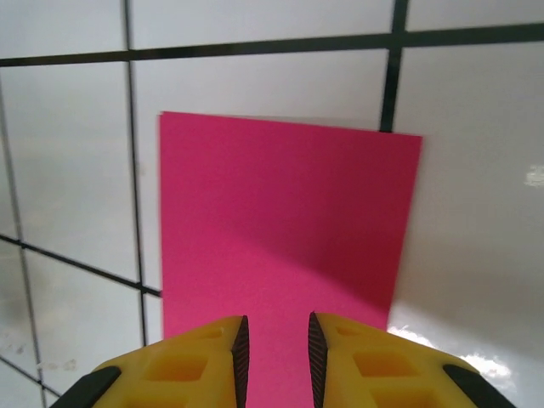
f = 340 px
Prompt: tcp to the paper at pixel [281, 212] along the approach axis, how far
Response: 3.2 centimetres

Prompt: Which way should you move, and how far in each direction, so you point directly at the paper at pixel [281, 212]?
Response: Right: 0.1 centimetres, up: 2.0 centimetres

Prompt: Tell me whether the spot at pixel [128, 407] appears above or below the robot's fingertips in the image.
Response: Below

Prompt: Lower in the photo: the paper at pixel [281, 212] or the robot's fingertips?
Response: The robot's fingertips

